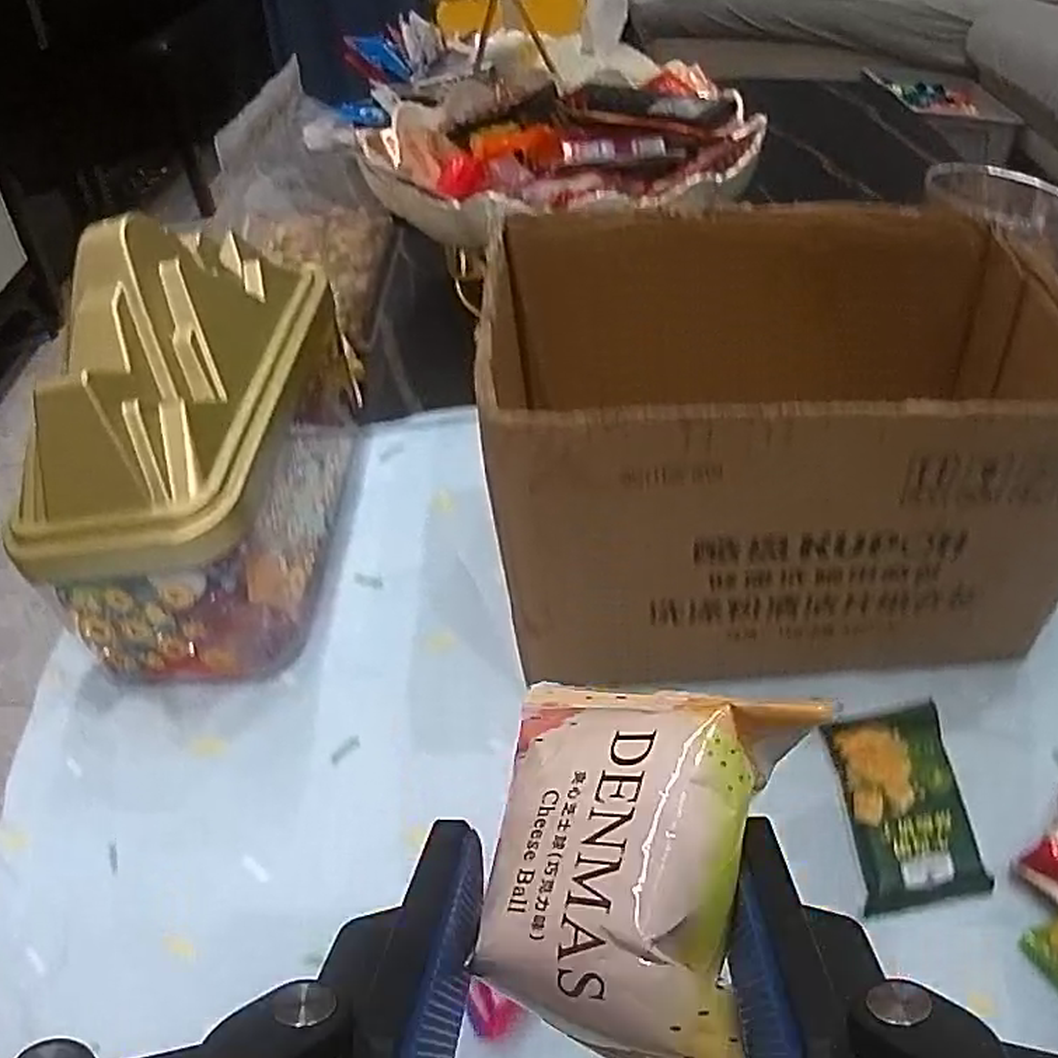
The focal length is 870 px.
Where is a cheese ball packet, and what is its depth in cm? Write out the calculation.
Pixel: (627, 800)
Edges: (494, 856), (733, 901)
Apparent size = √((733 - 494)² + (901 - 856)²) = 243 px
Actual size ≈ 3.0 cm
Depth = focal length × actual size / apparent size = 870 × 3.0 / 243 = 10.7 cm
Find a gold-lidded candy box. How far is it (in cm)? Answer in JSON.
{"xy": [191, 440], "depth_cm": 30.7}
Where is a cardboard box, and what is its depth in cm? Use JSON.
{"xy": [821, 433], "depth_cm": 25.2}
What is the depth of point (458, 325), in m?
0.56
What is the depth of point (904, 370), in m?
0.40
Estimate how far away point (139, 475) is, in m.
0.30
